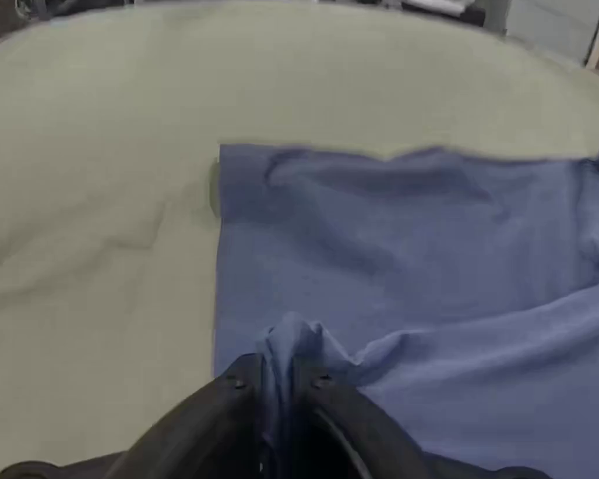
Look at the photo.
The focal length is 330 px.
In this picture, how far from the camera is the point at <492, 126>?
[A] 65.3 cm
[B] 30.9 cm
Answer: B
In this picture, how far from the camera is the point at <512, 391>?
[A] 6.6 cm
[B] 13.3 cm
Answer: B
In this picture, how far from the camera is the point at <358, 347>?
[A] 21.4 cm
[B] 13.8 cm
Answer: B
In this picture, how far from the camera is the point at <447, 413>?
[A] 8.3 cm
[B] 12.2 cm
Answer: B
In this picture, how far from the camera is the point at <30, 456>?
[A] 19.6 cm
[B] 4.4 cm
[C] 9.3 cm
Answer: C
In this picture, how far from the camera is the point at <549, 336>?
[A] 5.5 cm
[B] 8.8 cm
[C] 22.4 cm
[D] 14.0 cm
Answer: D
